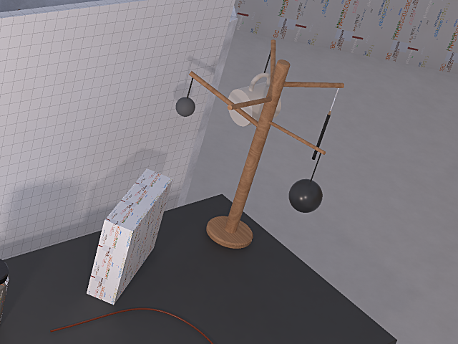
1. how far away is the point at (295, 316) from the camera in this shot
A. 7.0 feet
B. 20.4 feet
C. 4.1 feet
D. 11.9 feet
A
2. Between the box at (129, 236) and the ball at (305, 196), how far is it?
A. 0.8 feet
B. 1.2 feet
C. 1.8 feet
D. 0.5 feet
B
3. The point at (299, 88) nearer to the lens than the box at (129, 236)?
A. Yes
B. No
B
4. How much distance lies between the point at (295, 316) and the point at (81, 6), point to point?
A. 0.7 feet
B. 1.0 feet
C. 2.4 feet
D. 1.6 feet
C
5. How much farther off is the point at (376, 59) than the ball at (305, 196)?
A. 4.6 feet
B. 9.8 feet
B
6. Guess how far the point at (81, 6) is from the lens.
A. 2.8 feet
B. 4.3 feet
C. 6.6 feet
C
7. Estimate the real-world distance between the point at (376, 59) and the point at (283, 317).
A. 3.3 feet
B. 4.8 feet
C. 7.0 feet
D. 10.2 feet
D
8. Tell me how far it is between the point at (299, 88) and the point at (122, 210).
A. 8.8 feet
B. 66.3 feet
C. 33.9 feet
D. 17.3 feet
A
